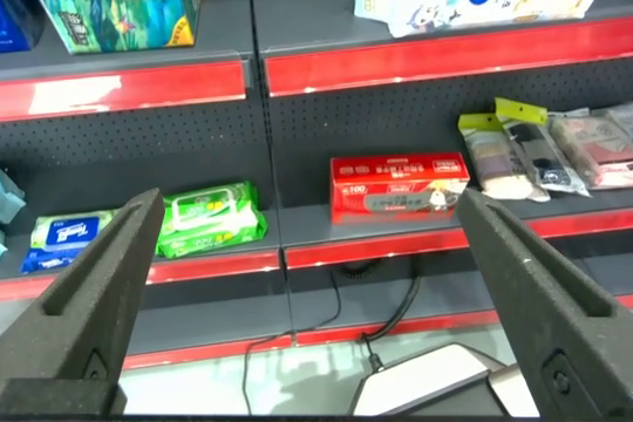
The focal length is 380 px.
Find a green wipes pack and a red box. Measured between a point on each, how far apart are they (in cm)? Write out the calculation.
Green wipes pack: pixel (216, 220), depth ≈ 60.7 cm
Red box: pixel (390, 188), depth ≈ 59.5 cm
Offset across the image ≈ 28.0 cm
Depth offset = 60.7 − 59.5 = 1.2 cm
Straight-line distance = √(offset across the image² + depth offset²) = √(28.0² + 1.2²) = 28.0 cm
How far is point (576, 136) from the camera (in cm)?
70.5
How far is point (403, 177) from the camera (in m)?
0.59
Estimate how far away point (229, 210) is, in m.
0.61
